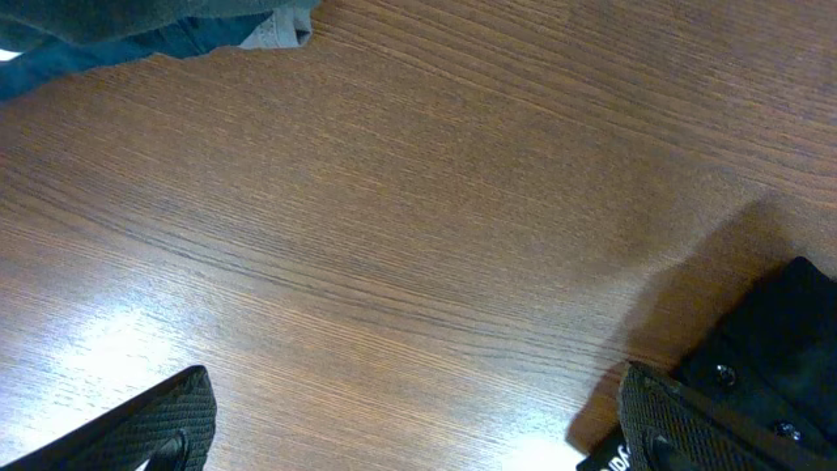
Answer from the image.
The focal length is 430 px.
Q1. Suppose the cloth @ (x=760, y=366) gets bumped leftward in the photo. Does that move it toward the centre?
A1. Yes.

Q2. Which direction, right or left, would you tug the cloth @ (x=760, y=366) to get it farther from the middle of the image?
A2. Right.

